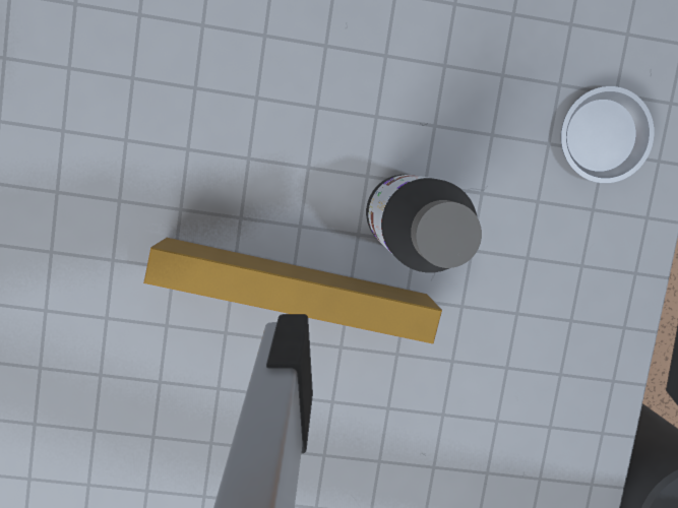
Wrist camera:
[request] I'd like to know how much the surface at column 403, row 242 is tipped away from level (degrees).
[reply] 65
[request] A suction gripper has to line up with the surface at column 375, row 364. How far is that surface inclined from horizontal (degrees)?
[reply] 0
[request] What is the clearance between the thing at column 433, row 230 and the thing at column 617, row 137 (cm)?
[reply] 8.3
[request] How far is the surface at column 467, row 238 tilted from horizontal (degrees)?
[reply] 0
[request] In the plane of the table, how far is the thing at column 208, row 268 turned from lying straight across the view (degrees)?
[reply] 13
